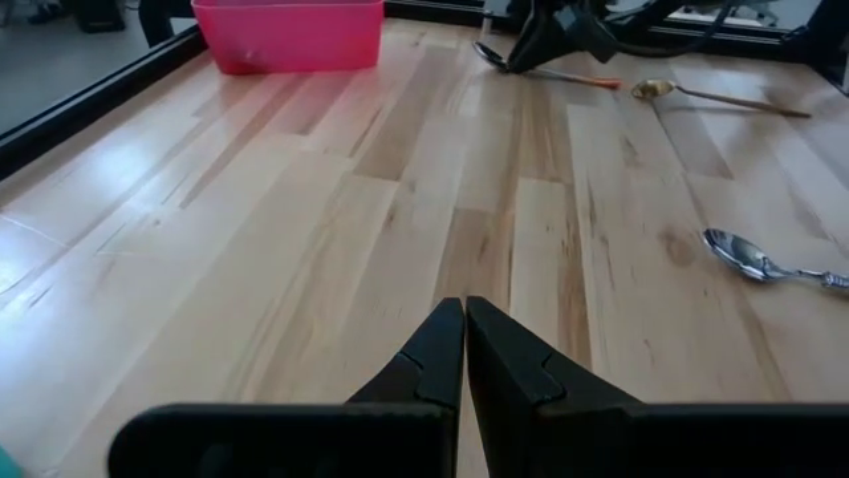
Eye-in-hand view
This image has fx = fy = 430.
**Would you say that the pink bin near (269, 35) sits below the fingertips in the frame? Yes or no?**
No

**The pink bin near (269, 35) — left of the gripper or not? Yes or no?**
Yes

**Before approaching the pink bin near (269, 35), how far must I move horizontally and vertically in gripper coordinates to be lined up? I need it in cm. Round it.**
Left: 17 centimetres / up: 10 centimetres

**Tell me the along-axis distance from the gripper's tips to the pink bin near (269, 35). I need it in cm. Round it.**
37 centimetres

